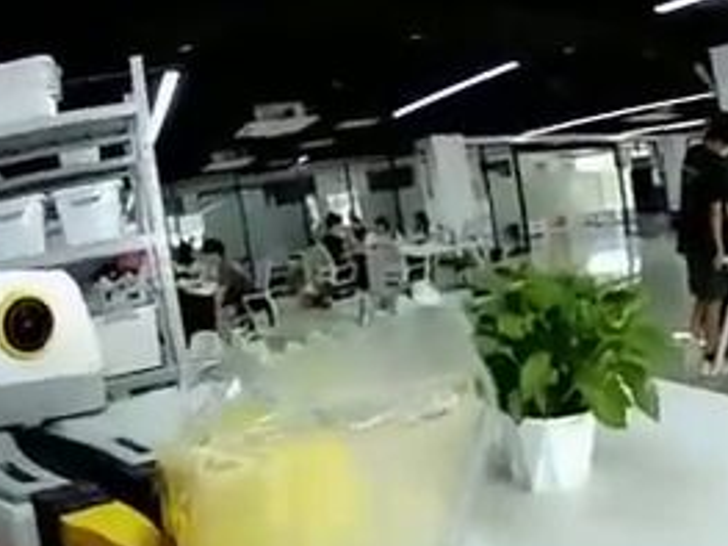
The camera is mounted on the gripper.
Not the pixel distance, the real one: how far is the spot at column 626, row 217 from the spot at column 59, row 408? Answer: 6.16 m.
From this vantage point, how far off is the spot at column 626, row 217? Answer: 5.62 m.
farther from camera: the spot at column 496, row 48 or the spot at column 499, row 239? Answer: The spot at column 499, row 239.
What depth would a depth sensor at the camera report for the spot at column 402, row 170? Answer: 6.07 m.
Is the spot at column 510, row 40 nearer than 7 m to the camera or not? Reply YES or NO. Answer: YES.
Given 0.1 m, is the spot at column 59, row 408 nearer the camera than that? Reply YES or NO. Answer: NO.
How far does the camera sit from the spot at column 507, row 70? Answer: 5.31 m.
